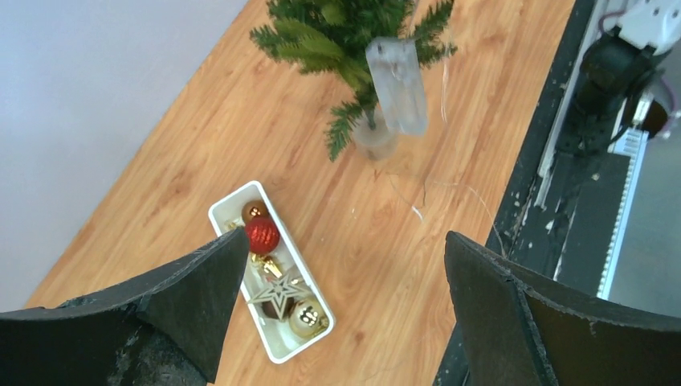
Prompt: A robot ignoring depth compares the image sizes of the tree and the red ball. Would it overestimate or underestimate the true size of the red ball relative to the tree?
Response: underestimate

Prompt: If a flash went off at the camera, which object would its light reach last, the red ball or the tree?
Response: the red ball

